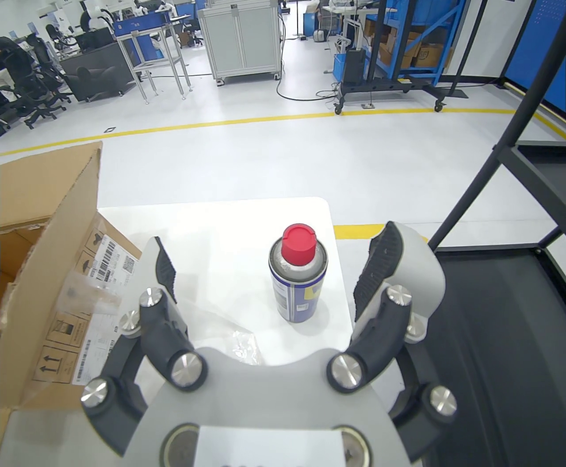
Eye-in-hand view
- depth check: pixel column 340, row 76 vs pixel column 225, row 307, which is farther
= pixel column 340, row 76
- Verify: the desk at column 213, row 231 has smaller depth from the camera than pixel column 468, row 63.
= yes
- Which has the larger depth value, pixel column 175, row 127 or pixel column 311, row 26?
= pixel column 311, row 26
